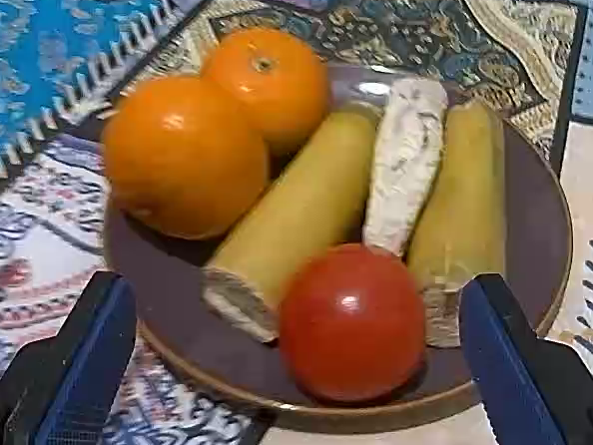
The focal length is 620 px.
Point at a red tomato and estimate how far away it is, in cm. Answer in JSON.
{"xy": [354, 323], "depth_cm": 17.3}
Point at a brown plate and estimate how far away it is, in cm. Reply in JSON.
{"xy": [542, 214], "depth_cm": 24.1}
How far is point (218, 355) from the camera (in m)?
0.205
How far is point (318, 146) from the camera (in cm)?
25.5
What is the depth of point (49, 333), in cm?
23.0
